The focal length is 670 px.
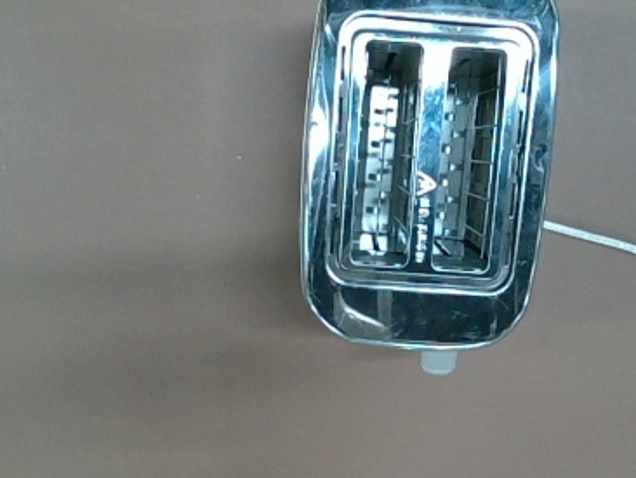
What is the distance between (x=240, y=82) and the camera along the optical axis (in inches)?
23.50

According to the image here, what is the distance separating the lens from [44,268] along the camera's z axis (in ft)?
2.06

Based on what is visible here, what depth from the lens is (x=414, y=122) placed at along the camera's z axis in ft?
1.41

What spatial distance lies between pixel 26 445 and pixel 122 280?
0.618 ft

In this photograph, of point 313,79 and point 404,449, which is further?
point 404,449

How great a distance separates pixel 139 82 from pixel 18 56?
10.8 centimetres

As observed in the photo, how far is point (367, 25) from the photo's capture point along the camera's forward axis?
408 millimetres

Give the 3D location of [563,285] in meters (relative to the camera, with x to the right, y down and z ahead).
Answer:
(0.226, 0.043, 0.603)

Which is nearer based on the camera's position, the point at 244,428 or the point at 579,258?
the point at 579,258

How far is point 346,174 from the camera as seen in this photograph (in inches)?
16.68

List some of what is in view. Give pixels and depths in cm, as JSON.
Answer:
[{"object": "toaster", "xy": [431, 155], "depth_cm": 41.9}]

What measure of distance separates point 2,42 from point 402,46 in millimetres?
379

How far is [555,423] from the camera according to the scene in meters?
0.62

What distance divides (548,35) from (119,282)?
42.4 cm

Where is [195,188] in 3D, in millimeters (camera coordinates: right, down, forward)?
(-109, -45, 611)

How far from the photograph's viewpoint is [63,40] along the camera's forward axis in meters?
0.60

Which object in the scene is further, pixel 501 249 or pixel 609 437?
pixel 609 437

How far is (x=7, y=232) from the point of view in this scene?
62.4 cm
